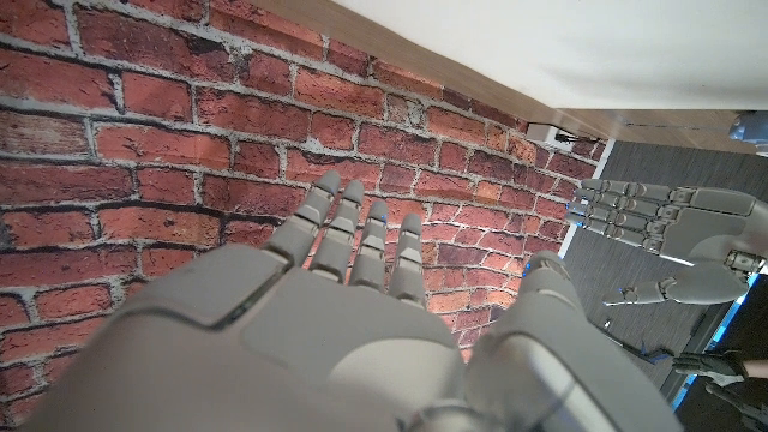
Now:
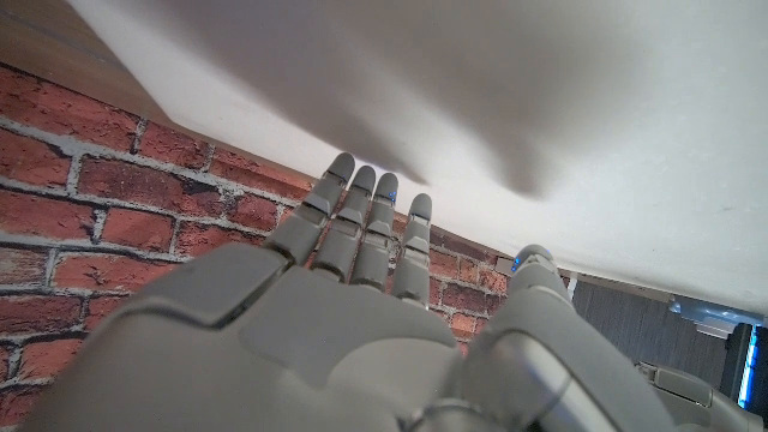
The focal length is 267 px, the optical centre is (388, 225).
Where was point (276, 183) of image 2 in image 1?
[284, 36]
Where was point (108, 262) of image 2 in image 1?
[140, 133]
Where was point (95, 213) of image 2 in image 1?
[110, 77]
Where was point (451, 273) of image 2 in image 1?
[478, 139]
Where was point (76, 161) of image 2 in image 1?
[69, 12]
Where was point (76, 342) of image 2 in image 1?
[138, 210]
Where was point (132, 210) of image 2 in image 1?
[145, 75]
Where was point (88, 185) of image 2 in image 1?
[91, 44]
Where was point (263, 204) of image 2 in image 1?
[275, 64]
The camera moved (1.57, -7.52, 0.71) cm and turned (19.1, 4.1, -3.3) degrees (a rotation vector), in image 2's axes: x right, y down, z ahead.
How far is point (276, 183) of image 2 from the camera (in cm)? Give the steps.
In image 1: (284, 36)
Lens distortion: small, but non-square pixels can throw off triangulation
Depth ≈ 54.8 cm
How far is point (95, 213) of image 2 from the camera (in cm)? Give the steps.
In image 1: (110, 77)
Lens distortion: small, but non-square pixels can throw off triangulation
Depth ≈ 42.4 cm
